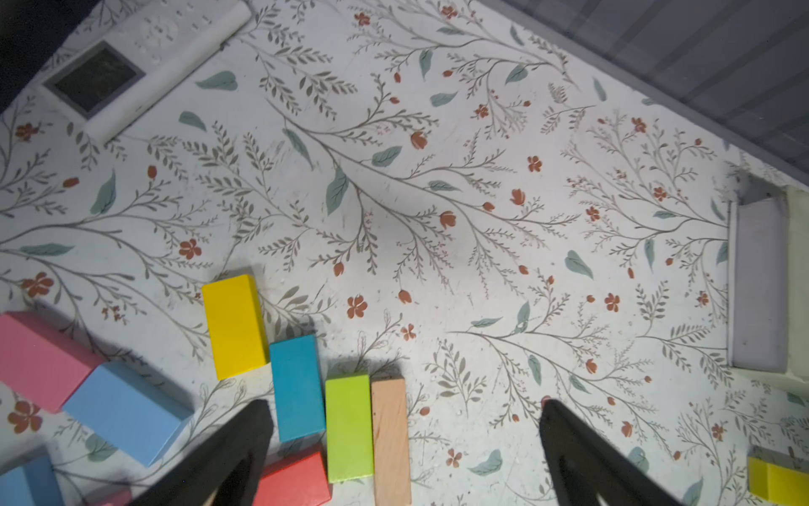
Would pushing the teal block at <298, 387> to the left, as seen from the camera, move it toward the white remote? Yes.
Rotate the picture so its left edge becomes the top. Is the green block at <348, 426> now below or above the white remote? Below.
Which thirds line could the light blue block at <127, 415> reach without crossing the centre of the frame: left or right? Left.
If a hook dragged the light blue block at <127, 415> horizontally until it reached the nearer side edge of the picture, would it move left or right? Left.
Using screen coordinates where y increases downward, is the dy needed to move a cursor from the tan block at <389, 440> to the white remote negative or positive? Negative.
